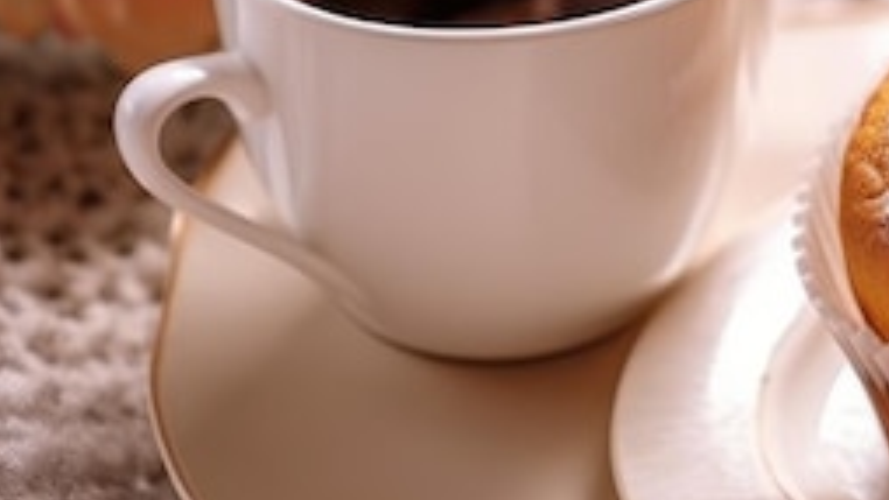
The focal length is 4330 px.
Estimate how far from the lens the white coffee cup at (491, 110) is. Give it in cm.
53.0 centimeters
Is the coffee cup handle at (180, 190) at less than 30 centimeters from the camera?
no
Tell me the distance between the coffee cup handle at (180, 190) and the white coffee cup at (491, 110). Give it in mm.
43 millimeters
